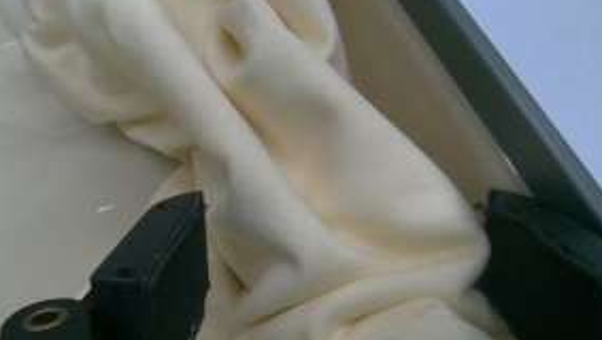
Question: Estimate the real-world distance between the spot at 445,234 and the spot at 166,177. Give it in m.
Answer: 0.123

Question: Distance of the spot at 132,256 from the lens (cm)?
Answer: 7.2

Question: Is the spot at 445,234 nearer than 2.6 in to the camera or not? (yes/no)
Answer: No

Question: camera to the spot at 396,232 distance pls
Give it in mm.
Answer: 86

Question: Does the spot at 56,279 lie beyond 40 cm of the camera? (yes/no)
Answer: No

